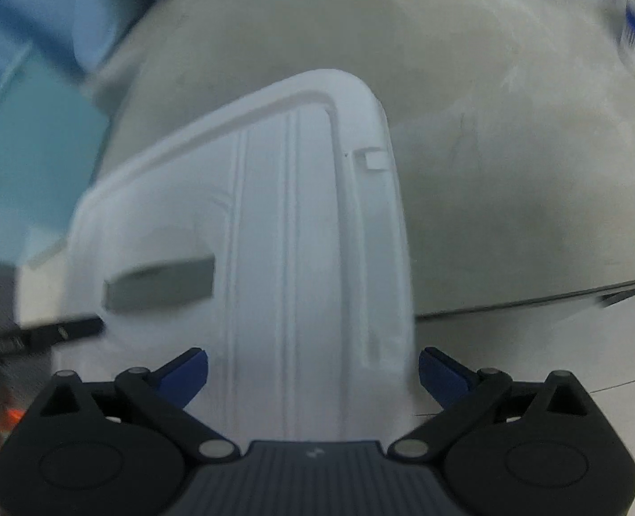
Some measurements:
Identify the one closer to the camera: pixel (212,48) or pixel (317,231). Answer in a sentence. Pixel (317,231) is the nearer one.
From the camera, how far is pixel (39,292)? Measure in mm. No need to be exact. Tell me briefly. Somewhere near 352 millimetres.
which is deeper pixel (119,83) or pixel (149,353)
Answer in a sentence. Pixel (119,83) is more distant.
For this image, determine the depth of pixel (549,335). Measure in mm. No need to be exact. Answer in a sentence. I'd estimate 105 millimetres.
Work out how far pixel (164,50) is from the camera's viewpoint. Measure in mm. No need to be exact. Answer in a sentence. It's roughly 358 millimetres from the lens.
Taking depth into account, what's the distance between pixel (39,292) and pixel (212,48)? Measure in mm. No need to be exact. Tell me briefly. About 398 millimetres.
